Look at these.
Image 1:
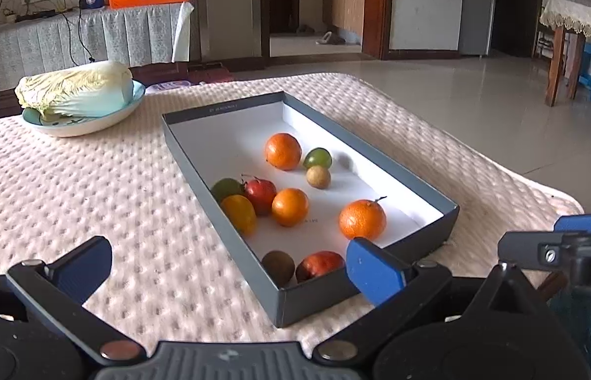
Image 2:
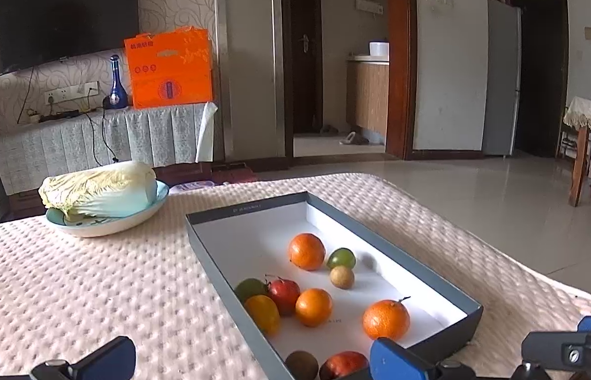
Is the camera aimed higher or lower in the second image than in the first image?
Higher.
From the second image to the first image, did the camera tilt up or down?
Down.
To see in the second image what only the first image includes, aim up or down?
Down.
